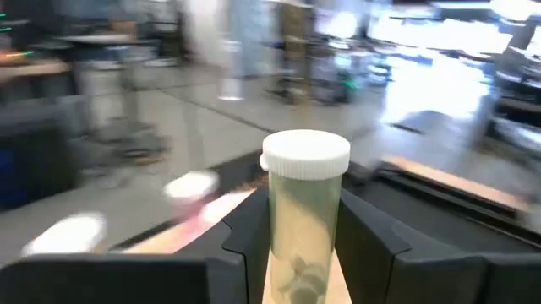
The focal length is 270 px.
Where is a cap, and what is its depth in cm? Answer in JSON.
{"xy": [305, 155], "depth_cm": 7.9}
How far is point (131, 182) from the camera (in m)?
2.12
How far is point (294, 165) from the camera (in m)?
0.08
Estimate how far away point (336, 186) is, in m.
0.09
